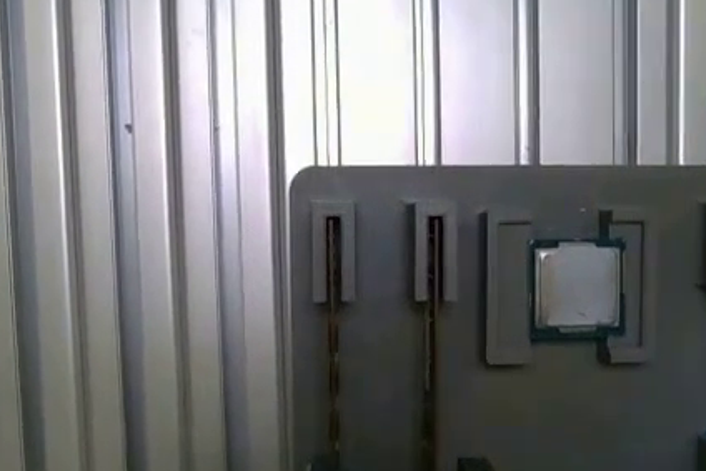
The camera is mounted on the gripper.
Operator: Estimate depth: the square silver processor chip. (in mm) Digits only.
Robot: 242
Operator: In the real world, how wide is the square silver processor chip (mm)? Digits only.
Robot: 32
